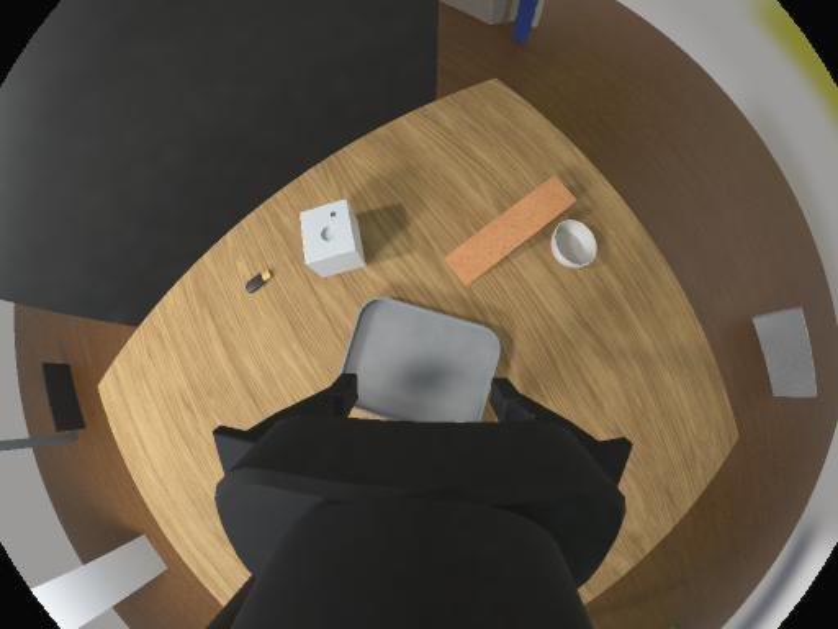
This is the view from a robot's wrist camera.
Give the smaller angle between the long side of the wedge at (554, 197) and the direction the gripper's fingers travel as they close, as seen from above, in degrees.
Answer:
38°
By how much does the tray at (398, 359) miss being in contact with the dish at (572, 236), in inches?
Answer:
5.0 inches
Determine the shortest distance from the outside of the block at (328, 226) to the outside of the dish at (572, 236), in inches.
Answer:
9.2 inches
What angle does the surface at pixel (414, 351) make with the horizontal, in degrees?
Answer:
0°
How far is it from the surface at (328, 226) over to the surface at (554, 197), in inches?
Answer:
10.9 inches
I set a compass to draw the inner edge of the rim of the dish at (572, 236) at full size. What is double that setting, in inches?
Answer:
2.4 inches
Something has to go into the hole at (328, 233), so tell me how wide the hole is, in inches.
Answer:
0.7 inches
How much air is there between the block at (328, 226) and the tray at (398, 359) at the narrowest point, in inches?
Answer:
1.8 inches
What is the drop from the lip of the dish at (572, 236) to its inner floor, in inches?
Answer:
1.0 inches
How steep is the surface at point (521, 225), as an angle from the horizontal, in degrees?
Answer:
13°
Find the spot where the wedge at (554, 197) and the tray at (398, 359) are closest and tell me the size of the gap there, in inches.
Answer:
1.7 inches
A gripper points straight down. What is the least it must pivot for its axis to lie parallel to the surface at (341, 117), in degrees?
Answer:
0°
